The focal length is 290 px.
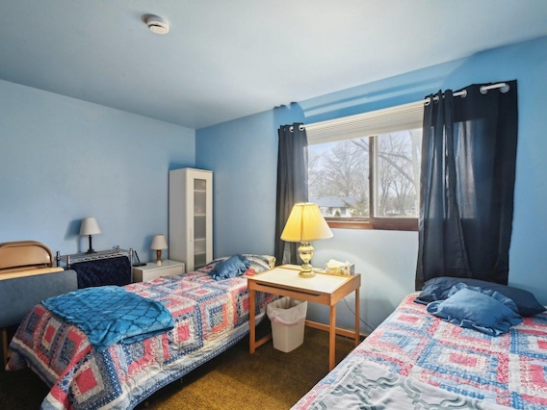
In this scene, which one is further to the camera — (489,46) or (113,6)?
(489,46)

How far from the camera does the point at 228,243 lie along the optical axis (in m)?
3.90

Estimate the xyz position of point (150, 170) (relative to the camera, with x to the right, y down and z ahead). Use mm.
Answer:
(-1589, -444, 3778)

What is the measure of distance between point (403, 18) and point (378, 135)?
3.49 ft

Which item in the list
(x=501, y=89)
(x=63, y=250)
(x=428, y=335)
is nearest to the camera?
(x=428, y=335)

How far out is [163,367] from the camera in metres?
1.91

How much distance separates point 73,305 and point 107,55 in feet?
6.04

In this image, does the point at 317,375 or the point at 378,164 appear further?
the point at 378,164

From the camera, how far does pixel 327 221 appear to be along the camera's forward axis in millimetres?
3024

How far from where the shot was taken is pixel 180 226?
3.79 metres

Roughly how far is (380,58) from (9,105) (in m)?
3.33

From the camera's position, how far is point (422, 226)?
234 cm

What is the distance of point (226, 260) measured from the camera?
3.13 m

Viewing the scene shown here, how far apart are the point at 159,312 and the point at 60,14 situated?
6.39 ft

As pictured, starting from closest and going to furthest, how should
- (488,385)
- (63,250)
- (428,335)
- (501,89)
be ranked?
1. (488,385)
2. (428,335)
3. (501,89)
4. (63,250)

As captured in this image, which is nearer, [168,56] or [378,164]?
[168,56]

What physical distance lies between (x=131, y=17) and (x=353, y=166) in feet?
7.17

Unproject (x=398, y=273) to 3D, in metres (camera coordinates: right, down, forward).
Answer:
(1.12, 0.62, 2.56)

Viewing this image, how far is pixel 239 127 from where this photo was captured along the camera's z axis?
378cm

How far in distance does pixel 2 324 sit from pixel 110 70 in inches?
86.5

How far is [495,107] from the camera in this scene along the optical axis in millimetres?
2075

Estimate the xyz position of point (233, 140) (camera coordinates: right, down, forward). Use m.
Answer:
(-0.53, -0.86, 3.83)

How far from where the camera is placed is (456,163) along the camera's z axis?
2.22 m
